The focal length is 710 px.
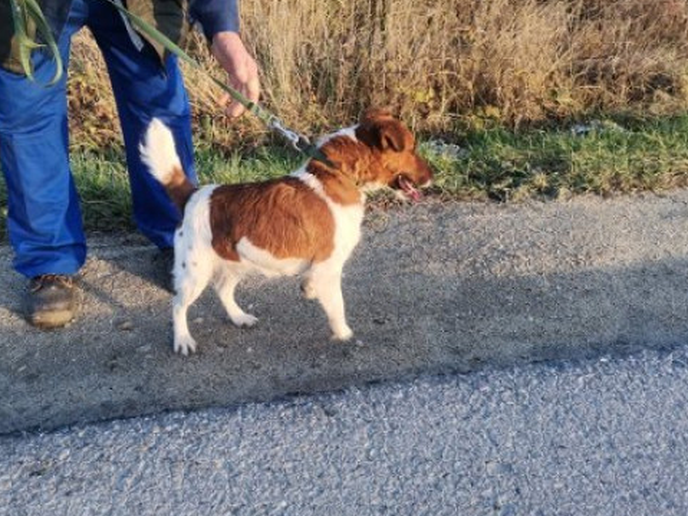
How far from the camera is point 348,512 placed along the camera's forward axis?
2191 mm

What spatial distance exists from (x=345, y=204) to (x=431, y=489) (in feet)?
3.75

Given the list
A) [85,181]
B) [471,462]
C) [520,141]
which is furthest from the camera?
[520,141]

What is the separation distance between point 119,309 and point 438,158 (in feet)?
7.38

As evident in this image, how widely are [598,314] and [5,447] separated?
8.01 feet

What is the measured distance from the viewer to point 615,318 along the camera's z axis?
123 inches

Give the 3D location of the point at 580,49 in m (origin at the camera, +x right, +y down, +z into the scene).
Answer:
(1.90, -1.67, 5.72)

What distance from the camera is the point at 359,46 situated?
212 inches

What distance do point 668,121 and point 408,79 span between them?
1883 millimetres

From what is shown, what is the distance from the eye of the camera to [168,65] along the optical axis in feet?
10.7

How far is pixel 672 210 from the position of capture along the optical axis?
403 cm

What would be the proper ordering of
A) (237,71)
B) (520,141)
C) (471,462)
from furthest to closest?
(520,141)
(237,71)
(471,462)

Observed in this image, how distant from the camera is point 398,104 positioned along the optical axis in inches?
209

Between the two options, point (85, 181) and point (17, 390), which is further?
point (85, 181)

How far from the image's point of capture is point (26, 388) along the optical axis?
9.02 ft

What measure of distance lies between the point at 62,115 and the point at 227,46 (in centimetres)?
91

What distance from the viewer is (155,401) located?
2.69 metres

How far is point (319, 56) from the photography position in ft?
17.6

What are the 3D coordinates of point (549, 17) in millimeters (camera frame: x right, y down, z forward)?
(1635, -1913, 5663)

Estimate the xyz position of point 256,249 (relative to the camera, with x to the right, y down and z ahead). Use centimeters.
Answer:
(-35, -3, 283)

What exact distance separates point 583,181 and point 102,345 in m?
2.89

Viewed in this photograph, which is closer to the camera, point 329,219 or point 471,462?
point 471,462
